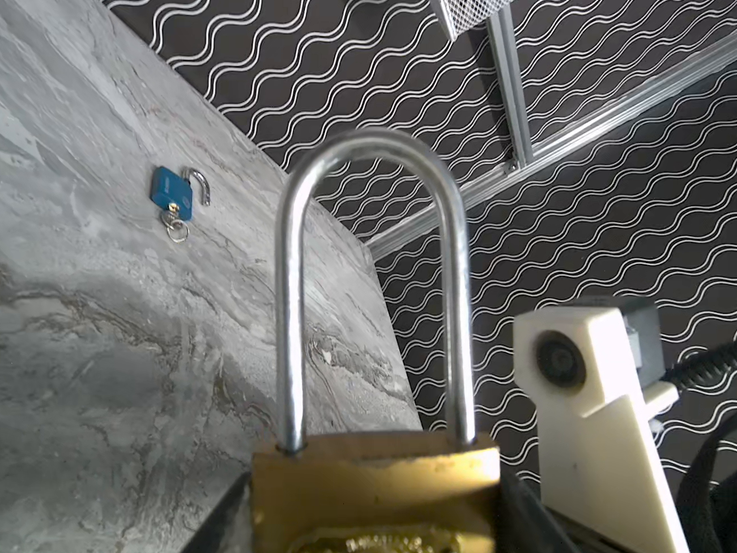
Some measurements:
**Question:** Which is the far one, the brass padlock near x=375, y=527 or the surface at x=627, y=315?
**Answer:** the surface at x=627, y=315

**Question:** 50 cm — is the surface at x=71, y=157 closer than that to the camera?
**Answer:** yes

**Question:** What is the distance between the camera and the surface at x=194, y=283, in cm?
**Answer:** around 34.8 cm

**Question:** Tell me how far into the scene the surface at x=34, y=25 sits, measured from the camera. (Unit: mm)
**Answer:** around 313 mm

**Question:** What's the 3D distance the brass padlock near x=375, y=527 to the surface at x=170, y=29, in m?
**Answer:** around 0.570 m

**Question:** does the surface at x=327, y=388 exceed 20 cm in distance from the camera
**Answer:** yes

